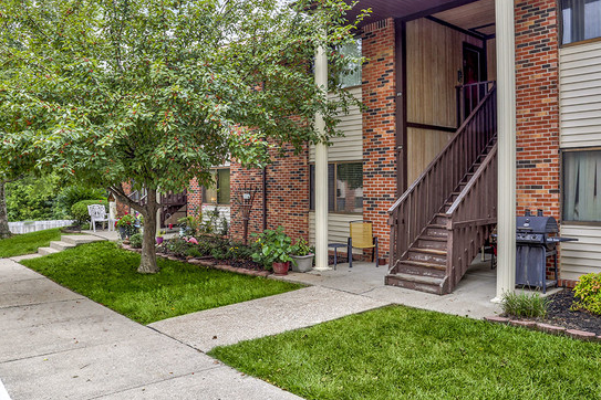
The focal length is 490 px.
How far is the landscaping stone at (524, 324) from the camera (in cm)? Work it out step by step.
Endpoints: (510, 323), (536, 325)
Actual size: about 29.0 cm
Apparent size = sqrt((536 - 510)^2 + (325 - 323)^2) = 26 px
Distance = focal length * actual size / apparent size = 490 * 29.0 / 26 = 546.5 cm
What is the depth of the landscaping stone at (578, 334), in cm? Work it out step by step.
Endpoints: (565, 331), (595, 337)
Actual size: about 31.9 cm
Apparent size = sqrt((595 - 565)^2 + (337 - 331)^2) = 31 px
Distance = focal length * actual size / apparent size = 490 * 31.9 / 31 = 504.2 cm
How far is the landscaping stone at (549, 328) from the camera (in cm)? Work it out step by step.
Endpoints: (536, 325), (564, 331)
Actual size: about 31.5 cm
Apparent size = sqrt((564 - 536)^2 + (331 - 325)^2) = 29 px
Distance = focal length * actual size / apparent size = 490 * 31.5 / 29 = 532.2 cm
